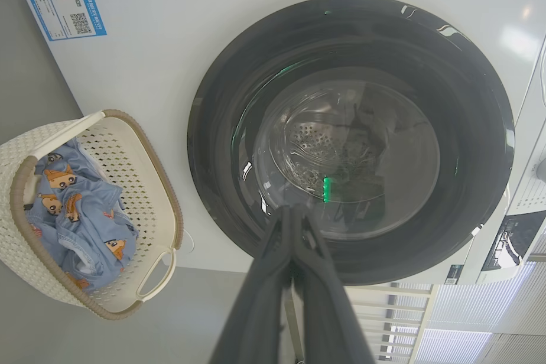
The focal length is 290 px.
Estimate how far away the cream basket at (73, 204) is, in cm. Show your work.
Actual size ≈ 29.5 cm
Endpoints: (26, 133), (140, 304)
Size in pixels = sqrt((140 - 26)^2 + (304 - 133)^2) = 206 px
Distance from the camera = focal length * actual size / size in pixels = 290 * 29.5 / 206 = 41.5 cm
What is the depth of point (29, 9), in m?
0.403
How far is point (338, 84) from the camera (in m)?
0.416
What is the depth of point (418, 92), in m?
0.388
